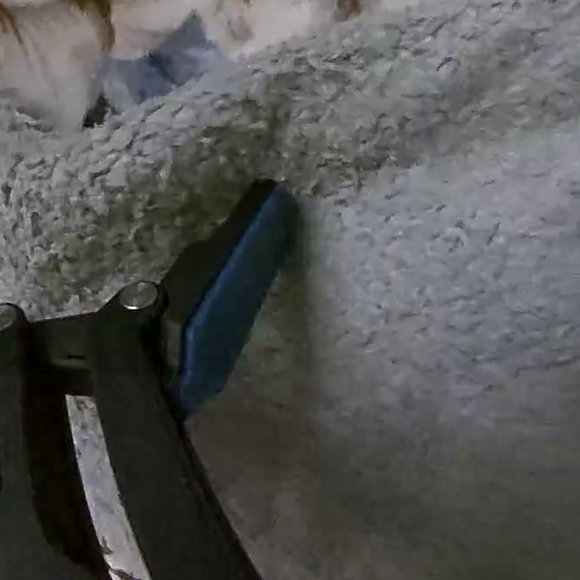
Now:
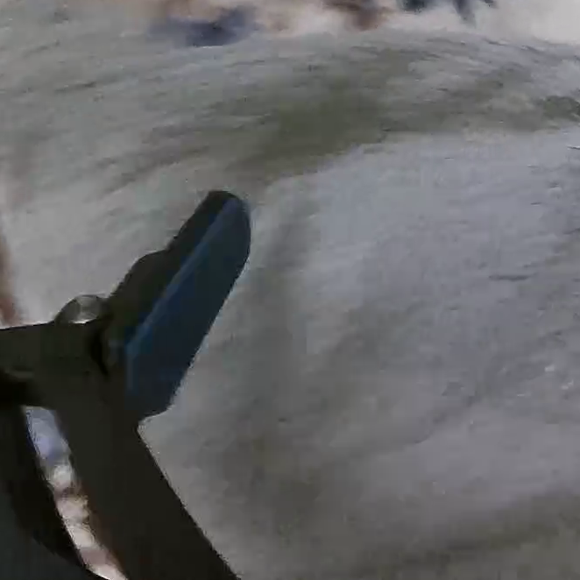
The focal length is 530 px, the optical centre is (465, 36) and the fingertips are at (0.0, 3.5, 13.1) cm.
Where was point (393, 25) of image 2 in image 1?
[385, 2]
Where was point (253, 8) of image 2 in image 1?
[200, 21]
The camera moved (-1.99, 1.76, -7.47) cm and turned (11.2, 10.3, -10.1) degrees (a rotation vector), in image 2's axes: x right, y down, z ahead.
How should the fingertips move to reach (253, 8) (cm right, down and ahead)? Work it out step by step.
Same point in image 1: (200, 21)
Lens distortion: significant, but it mostly cancels in the depth
Corrected for the turn = (200, 21) rotated by (-11.2, -10.3, 10.1) degrees = (64, 68)
Parallax in x = 64 - 253 = -189 px
Pixels from centre = 64 - 465 = -401 px
Depth = (focal length * move right - pixels from centre * move ahead) / parallax = (530 * (-1.99) - (-401) * (-7.47)) / (-189) = (-1054.7 - 2995.47) / (-189) = -4050.17 / (-189) = 21.4 cm
Right of the camera ≈ -9.1 cm
Down from the camera ≈ -1.2 cm
Offset = (right, down, depth) - fingertips = (-9.1, -1.2, 21.4) - (0.0, 3.5, 13.1) = (-9.1, -4.7, 8.3) cm
Between the fingers? no
